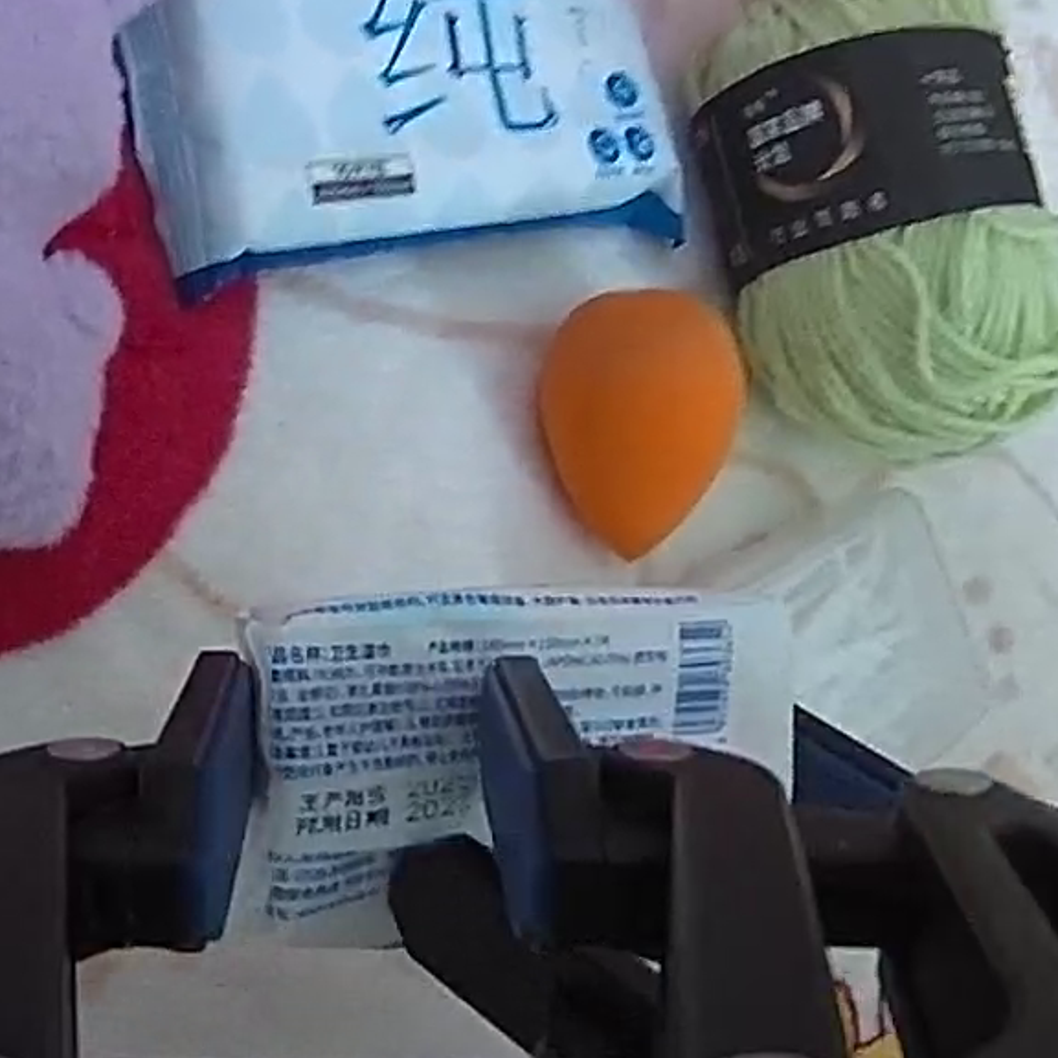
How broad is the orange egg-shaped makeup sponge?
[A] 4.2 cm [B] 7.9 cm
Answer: [A]
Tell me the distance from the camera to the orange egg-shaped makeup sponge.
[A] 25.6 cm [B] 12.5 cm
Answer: [A]
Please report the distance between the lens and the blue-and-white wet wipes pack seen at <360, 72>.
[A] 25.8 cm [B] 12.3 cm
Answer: [A]
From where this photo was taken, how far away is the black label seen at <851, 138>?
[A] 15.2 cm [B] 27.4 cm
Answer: [B]
